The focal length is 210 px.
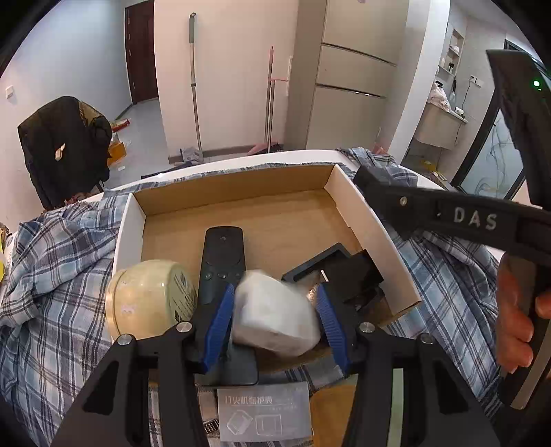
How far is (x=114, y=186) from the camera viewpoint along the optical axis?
132.5 cm

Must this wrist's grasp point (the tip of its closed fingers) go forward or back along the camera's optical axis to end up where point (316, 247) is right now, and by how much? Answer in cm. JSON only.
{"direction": "forward", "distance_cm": 8.4}

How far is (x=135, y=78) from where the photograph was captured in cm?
241.2

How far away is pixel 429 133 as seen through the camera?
134.9 centimetres

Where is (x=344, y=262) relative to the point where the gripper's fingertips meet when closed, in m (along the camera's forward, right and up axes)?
(0.027, 0.054, 0.011)

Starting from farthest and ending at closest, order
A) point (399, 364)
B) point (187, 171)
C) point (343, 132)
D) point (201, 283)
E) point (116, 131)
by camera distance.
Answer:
1. point (116, 131)
2. point (343, 132)
3. point (187, 171)
4. point (201, 283)
5. point (399, 364)

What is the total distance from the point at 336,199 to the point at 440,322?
196 millimetres

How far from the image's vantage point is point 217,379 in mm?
91

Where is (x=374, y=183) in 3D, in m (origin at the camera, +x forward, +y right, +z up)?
(0.143, 0.074, 0.037)

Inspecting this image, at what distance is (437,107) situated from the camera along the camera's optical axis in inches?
43.81

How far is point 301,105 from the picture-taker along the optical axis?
45.82 inches

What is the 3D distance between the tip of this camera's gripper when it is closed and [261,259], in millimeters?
70

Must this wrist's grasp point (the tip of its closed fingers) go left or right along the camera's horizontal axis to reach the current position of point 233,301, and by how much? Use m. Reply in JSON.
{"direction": "left", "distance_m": 0.025}

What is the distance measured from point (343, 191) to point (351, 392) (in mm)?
205

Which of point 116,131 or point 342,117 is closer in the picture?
point 342,117

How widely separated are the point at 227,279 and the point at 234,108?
1.509m

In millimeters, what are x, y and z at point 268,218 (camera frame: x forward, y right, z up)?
(230, -8, 15)

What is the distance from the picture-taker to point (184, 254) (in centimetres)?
19.3

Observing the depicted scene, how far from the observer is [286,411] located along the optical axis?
104 mm

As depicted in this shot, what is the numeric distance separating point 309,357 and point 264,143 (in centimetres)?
148.1

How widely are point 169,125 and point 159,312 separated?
1623 mm

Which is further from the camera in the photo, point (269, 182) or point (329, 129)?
point (329, 129)

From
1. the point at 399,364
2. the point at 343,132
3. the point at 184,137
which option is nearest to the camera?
the point at 399,364

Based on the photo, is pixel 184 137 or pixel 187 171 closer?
pixel 187 171

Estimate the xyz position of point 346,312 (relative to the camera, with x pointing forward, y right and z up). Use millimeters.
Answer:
(87, 32, -36)

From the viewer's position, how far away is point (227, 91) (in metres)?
1.200

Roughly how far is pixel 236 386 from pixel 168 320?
5.2cm
